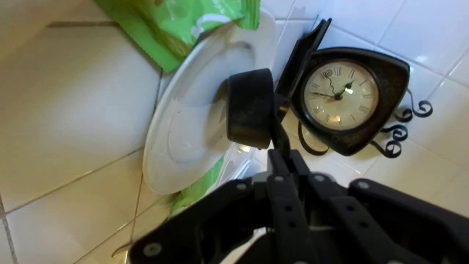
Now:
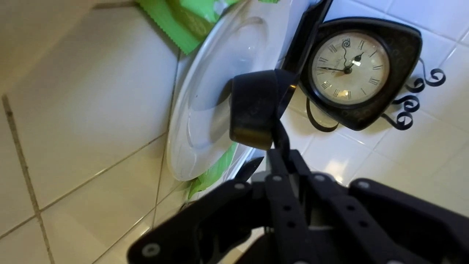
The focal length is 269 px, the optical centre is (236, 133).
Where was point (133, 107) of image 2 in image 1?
[112, 118]
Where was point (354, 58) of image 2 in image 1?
[345, 86]
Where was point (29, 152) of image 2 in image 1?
out of view
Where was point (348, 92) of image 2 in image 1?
[339, 118]
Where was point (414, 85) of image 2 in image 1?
[403, 115]
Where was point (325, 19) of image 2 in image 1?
[318, 47]
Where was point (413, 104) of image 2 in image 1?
[402, 133]
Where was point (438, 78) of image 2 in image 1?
[425, 110]
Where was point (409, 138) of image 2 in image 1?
[399, 167]
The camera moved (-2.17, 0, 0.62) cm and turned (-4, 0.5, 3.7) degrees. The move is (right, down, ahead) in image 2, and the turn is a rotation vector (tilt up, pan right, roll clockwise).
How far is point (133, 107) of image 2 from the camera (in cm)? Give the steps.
Match in image 1: (112, 118)
Lens distortion: small
Corrected for the turn = (112, 118) rotated by (4, -0.5, -3.7) degrees = (107, 107)
Shift in x = 107 - 133 = -26 px
Pixels from centre = 107 - 236 = -129 px
Depth = (focal length × move right - pixels from centre × move ahead) / shift = (269 × (-2.17) - (-129) × 0.62) / (-26) = (-583.73 - (-79.98)) / (-26) = -503.75 / (-26) = 19.4 cm
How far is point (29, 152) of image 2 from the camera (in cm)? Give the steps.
Match in image 1: out of view, so can't triangulate
Depth ≈ 13.3 cm
